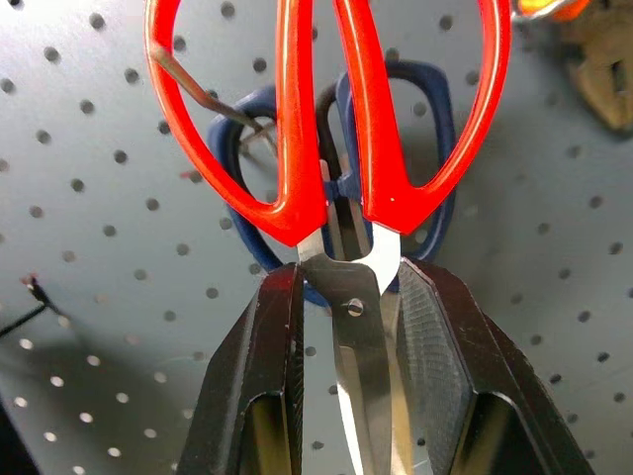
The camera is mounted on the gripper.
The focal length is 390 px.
- is the point at column 116, row 130 nearer to camera compared to the point at column 367, row 88
= No
- Tell me if the point at column 192, row 367 is nearer to the camera than 6 inches.
= No
- does the point at column 606, row 317 exceed 5 inches in distance from the camera
= Yes
